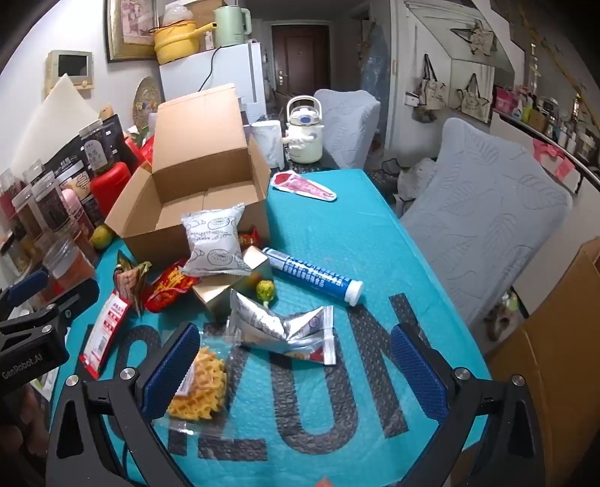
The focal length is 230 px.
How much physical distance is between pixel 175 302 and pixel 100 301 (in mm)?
174

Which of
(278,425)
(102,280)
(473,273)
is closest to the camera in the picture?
(278,425)

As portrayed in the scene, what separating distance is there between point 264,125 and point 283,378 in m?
0.56

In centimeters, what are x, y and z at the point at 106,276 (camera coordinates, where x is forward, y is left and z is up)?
(33.8, 36.8, -4.1)

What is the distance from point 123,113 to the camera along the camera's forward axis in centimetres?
60.8

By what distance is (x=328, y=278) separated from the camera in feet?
0.92

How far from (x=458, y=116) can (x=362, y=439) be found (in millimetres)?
2455

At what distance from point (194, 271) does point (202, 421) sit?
172mm

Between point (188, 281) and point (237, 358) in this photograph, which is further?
point (188, 281)

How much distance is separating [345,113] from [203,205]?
596 millimetres

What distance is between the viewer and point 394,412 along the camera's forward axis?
0.18 m

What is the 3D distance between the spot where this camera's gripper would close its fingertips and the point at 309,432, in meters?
0.14

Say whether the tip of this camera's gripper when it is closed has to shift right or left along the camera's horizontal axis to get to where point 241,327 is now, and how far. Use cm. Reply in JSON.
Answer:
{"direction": "left", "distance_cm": 5.9}

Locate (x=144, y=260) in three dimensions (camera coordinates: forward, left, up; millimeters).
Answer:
(318, 243, -8)

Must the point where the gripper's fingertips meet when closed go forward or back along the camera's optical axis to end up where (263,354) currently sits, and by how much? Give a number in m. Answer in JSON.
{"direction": "forward", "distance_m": 0.114}

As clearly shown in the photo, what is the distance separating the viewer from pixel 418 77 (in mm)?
1290

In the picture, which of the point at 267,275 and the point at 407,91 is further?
the point at 407,91

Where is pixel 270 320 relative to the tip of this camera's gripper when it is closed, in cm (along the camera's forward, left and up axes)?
(9.1, 2.5, -2.8)

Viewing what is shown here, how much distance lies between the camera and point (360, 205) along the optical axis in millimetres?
427

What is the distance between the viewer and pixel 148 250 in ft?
1.00

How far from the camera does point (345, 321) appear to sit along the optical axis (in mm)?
269

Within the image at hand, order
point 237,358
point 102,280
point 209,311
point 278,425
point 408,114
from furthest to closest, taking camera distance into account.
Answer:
point 408,114
point 102,280
point 209,311
point 237,358
point 278,425

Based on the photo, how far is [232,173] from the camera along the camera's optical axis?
0.50 m

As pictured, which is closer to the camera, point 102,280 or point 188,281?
point 188,281

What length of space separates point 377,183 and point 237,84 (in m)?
1.22

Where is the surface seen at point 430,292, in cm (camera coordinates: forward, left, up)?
(27.5, -18.6, -5.0)

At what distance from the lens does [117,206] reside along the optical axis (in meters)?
0.30
